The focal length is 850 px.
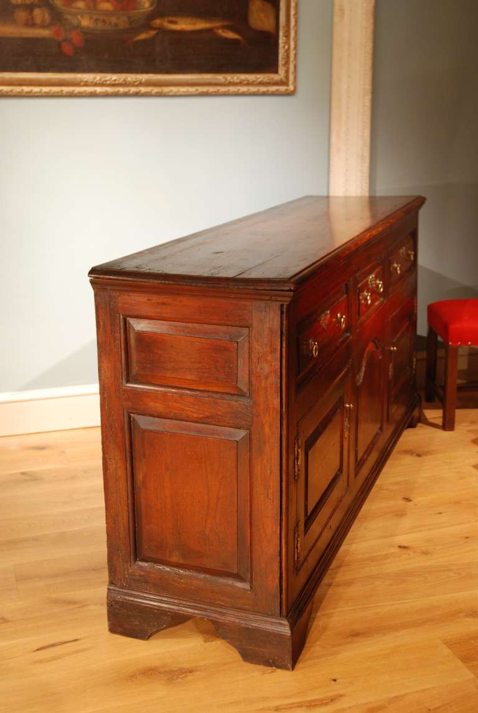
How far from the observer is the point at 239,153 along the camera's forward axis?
4.13m

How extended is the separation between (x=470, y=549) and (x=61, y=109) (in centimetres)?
257

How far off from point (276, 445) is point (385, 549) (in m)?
0.99

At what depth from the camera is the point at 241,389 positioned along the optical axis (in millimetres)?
2254

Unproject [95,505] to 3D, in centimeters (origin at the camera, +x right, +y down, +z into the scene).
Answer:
(-58, 60, 342)

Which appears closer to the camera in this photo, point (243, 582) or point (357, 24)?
point (243, 582)

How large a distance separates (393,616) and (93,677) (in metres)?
0.93

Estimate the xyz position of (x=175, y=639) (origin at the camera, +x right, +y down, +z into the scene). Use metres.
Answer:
(-0.19, 0.85, 2.54)

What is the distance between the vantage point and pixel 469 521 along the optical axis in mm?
3227

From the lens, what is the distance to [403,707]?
2215mm

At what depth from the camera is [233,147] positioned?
4113mm

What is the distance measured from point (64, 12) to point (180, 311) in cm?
209

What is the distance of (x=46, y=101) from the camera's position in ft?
12.5

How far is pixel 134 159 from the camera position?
3.99 m

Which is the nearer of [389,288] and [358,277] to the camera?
[358,277]

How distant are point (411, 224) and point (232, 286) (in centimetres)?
188

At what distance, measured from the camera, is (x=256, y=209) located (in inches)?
167

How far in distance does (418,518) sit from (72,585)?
132 cm

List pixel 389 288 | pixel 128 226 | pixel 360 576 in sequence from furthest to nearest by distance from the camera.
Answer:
1. pixel 128 226
2. pixel 389 288
3. pixel 360 576

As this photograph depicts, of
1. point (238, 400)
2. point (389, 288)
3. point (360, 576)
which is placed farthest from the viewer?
point (389, 288)

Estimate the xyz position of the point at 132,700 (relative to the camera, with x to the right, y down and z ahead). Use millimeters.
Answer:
(-284, 923, 2264)

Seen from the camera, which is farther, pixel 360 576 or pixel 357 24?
pixel 357 24

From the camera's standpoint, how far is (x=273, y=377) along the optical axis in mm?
2191
